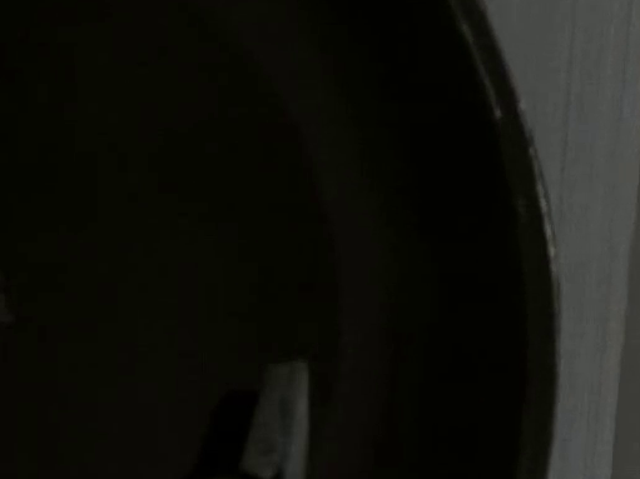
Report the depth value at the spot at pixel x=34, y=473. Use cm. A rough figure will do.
Approximately 23 cm.
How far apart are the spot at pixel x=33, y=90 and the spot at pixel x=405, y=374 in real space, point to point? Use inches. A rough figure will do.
Approximately 4 in.
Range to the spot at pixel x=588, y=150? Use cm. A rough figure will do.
Approximately 22 cm.
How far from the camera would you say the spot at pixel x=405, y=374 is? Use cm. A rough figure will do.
Approximately 21 cm.
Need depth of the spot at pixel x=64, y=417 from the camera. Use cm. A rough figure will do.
Approximately 23 cm.
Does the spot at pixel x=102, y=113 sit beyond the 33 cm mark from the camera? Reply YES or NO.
NO.
